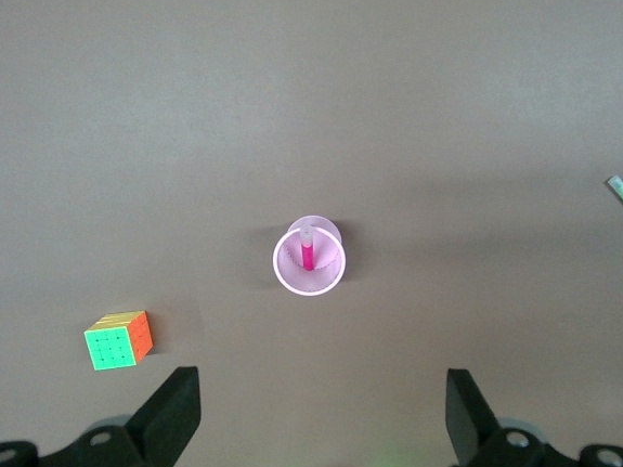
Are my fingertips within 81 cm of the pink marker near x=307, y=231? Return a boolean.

true

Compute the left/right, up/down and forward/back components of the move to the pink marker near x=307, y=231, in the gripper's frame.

left: 4.2 cm, then up: 3.6 cm, then forward: 35.3 cm

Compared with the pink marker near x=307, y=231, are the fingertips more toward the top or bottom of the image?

bottom

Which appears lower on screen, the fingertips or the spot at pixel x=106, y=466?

the spot at pixel x=106, y=466

